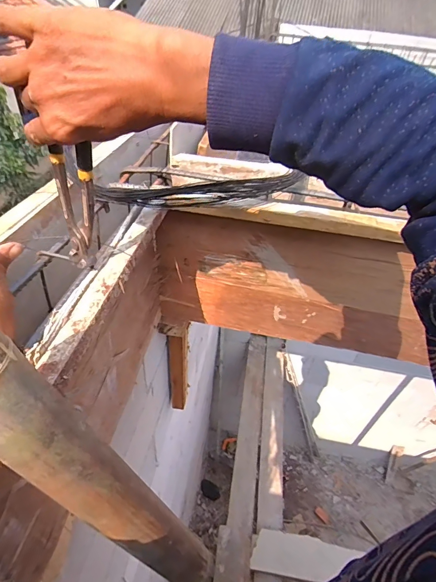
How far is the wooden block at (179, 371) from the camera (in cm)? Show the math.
Edge pixels: (178, 326), (178, 409)
Real size ≈ 23.5 cm
Apparent size = 409 - 326 = 83 px
Focal length ≈ 340 px
Depth = focal length × real size / apparent size = 340 × 23.5 / 83 = 96.3 cm
